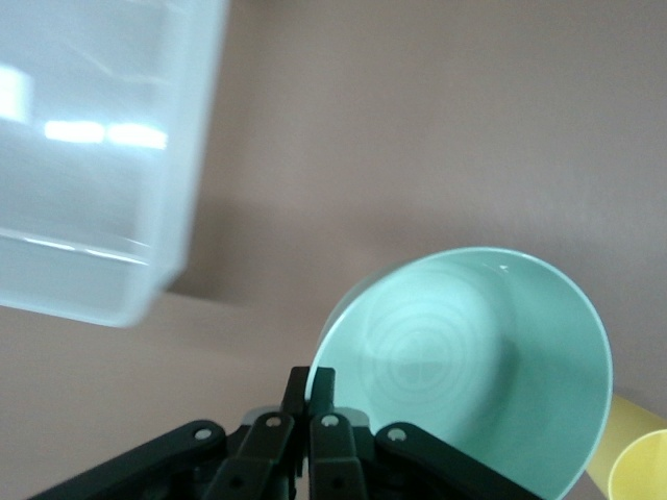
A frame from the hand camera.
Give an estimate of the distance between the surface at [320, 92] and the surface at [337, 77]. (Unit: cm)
approx. 1.5 centimetres
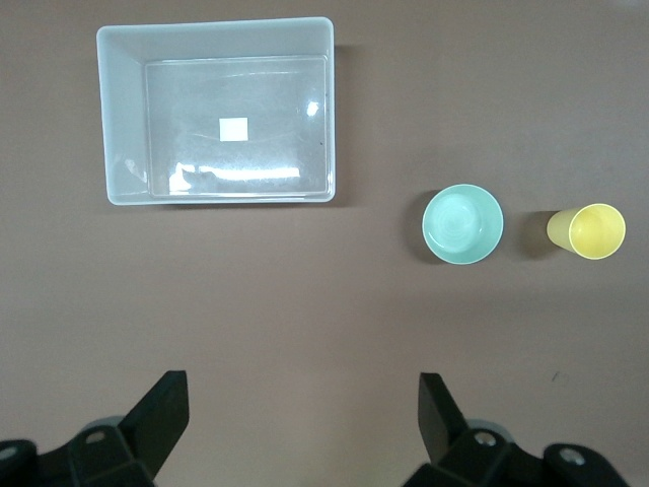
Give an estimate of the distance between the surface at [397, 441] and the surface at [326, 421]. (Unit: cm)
approx. 12.6 centimetres
